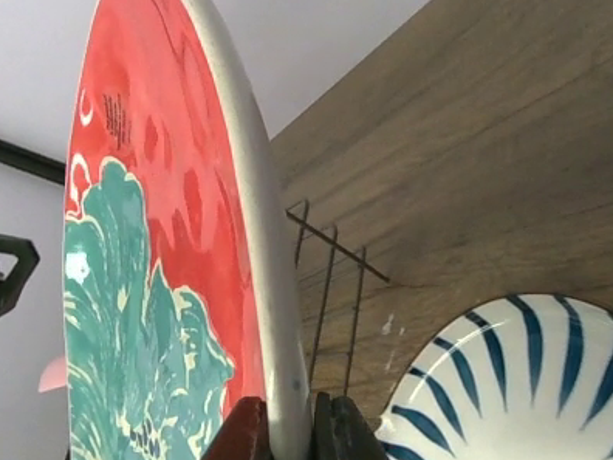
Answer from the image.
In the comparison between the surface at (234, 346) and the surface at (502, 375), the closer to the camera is the surface at (234, 346).
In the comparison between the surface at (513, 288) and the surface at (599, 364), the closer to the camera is the surface at (599, 364).
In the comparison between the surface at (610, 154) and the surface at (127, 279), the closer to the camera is the surface at (127, 279).
